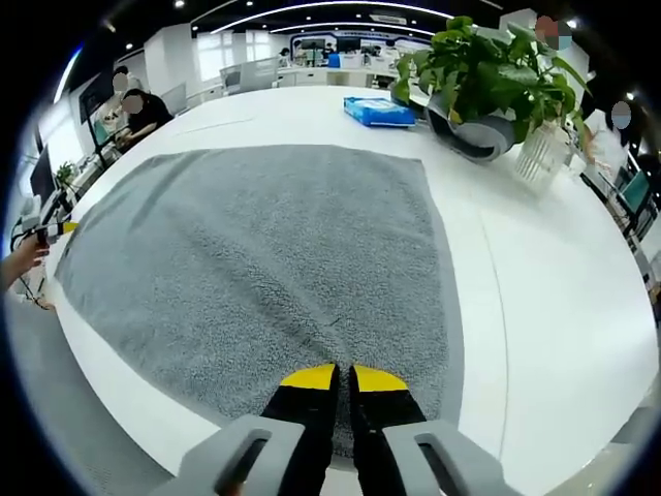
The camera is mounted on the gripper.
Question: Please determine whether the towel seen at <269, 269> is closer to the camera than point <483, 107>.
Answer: Yep.

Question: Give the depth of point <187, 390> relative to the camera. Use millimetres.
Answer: 95

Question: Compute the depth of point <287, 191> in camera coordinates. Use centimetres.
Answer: 20.9

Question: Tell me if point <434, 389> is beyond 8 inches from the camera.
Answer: Nope.

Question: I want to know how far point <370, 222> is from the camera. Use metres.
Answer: 0.181

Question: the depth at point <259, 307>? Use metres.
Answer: 0.131

